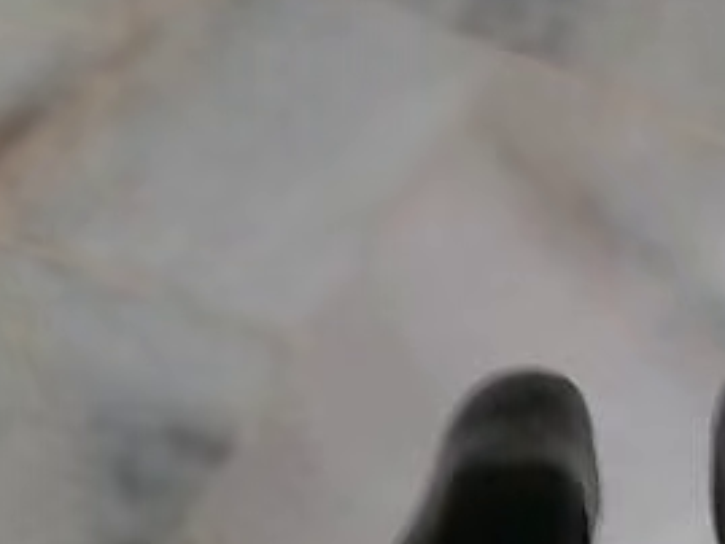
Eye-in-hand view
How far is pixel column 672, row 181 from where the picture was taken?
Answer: Approximately 68.1 centimetres.
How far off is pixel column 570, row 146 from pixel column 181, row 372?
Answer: Close to 28.3 centimetres.
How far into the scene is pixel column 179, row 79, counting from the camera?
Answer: Around 75.5 centimetres.
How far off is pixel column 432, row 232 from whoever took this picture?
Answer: It's 69.4 centimetres away.
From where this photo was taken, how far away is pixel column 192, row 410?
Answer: The camera is 68.7 centimetres from pixel column 192, row 410.
